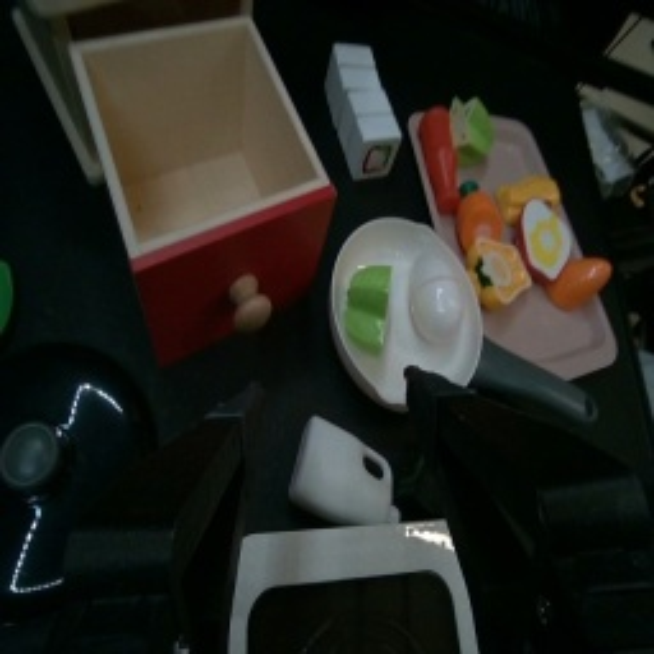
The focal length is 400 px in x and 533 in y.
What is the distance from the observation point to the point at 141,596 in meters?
0.069

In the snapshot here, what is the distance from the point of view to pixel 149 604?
6.9 cm

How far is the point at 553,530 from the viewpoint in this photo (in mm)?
71

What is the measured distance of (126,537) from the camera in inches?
2.76

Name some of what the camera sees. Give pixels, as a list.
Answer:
- red-fronted wooden open-topped drawer [200,159]

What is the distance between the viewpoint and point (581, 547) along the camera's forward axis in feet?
0.234

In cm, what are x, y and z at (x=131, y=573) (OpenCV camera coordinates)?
(-3.4, 3.2, 6.9)

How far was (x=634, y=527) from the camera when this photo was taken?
2.82 inches

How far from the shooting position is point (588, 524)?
0.071 meters

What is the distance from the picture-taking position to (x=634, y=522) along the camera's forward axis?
0.072 m

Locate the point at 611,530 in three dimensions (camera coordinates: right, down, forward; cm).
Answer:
(5.1, 2.7, 7.1)
